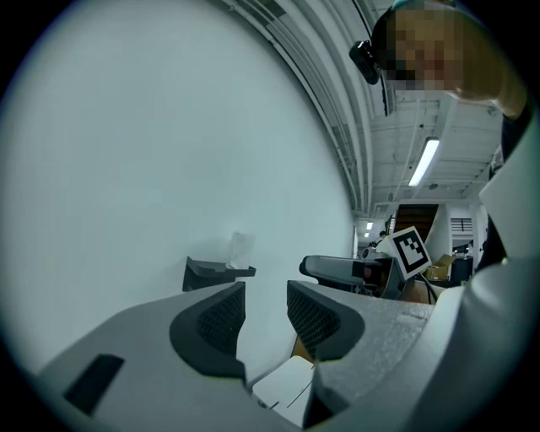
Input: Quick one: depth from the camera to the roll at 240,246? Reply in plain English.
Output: Along the camera's viewing axis, the roll at 240,246 is 33.6 centimetres out.
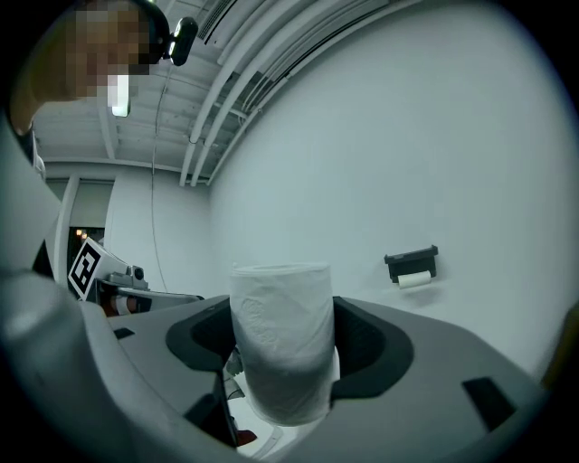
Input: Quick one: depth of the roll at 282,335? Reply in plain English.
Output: Along the camera's viewing axis, the roll at 282,335 is 5.8 centimetres out.
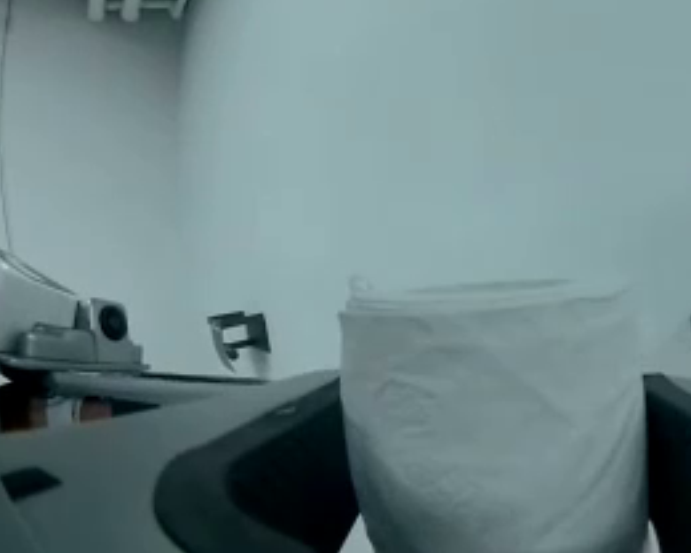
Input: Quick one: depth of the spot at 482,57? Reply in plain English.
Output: Along the camera's viewing axis, the spot at 482,57 is 37.8 centimetres out.
